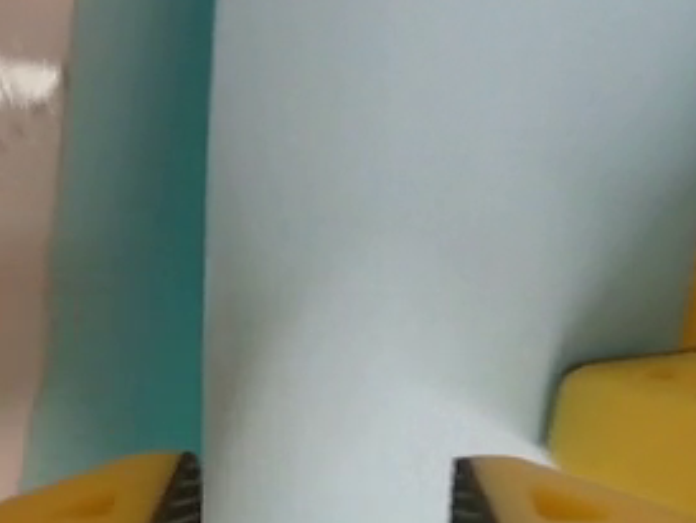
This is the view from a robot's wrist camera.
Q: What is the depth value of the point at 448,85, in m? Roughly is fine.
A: 0.13 m
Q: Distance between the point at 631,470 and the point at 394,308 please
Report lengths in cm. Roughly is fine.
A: 4 cm
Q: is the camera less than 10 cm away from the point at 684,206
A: no
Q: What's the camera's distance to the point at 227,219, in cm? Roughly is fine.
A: 12 cm
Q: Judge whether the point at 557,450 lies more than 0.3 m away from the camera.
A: no
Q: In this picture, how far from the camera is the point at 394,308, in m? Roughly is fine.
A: 0.13 m
